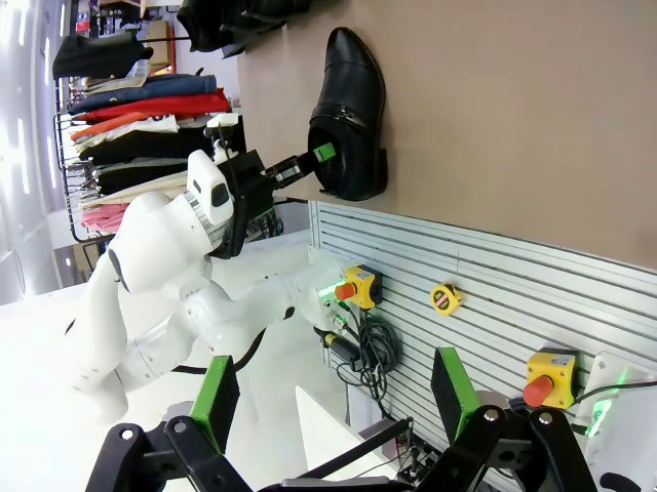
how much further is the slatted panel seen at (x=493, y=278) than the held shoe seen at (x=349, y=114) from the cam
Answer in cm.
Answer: 9.5 cm
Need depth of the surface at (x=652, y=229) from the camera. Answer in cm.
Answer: 25.9 cm
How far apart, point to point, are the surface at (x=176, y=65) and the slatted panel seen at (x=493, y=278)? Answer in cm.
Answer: 660.0 cm
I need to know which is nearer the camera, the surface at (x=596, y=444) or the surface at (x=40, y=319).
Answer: The surface at (x=596, y=444)
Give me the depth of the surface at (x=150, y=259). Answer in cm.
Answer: 42.7 cm
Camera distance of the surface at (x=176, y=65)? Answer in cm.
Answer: 552.3 cm
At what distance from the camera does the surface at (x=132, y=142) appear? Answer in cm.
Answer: 154.0 cm
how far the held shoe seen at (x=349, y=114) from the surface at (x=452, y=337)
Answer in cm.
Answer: 47.9 cm
